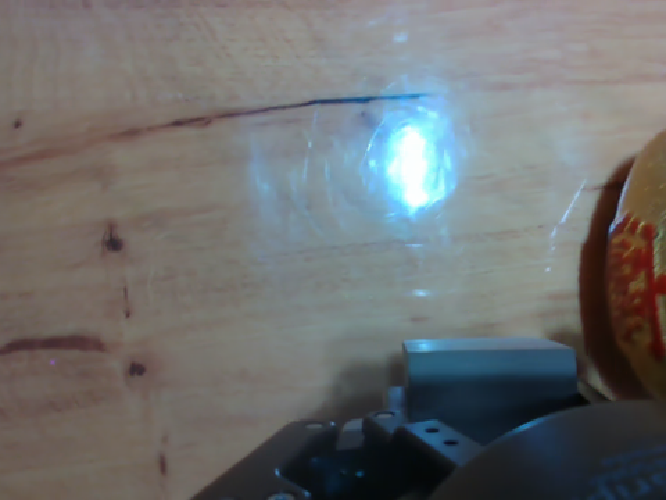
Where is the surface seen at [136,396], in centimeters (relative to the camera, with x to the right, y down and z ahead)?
(-11.0, 8.3, 36.4)

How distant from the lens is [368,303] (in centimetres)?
35.4

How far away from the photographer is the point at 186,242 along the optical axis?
1.190 feet

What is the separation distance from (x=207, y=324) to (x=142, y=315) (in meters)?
0.037

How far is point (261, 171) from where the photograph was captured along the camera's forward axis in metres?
0.360

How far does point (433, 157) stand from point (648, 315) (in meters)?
0.144

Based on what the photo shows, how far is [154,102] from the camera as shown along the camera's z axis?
0.365m

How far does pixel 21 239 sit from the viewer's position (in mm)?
370

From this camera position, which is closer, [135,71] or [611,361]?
[611,361]

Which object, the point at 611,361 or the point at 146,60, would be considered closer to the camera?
the point at 611,361

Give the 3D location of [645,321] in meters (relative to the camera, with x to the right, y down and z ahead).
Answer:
(0.136, 0.031, 0.265)

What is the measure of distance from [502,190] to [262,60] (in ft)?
0.508

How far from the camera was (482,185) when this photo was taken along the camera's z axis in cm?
35.0

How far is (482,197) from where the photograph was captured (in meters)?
0.350

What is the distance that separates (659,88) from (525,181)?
0.091m

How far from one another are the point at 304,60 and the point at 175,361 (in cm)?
18.6

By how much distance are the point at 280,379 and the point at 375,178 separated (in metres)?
0.126

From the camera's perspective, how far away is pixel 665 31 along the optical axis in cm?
34.3

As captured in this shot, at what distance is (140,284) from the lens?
0.364 m

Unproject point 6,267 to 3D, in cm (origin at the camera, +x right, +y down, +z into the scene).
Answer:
(-18.4, 1.0, 37.0)
